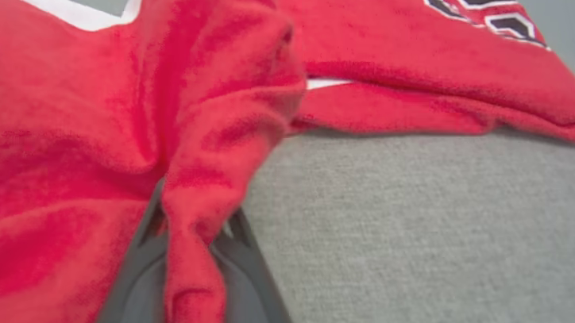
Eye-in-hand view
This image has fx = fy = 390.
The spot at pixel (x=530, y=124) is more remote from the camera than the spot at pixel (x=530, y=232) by 3.4 cm.
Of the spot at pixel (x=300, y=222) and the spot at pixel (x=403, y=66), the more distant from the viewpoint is the spot at pixel (x=403, y=66).
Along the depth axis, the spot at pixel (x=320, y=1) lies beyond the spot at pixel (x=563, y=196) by 3.2 cm.
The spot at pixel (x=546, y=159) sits 20.6 cm from the camera.
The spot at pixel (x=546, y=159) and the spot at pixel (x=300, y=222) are 12.6 cm apart.
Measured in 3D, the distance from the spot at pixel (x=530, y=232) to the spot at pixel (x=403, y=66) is 8.9 cm.
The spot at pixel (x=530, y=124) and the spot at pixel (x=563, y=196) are 3.7 cm apart.
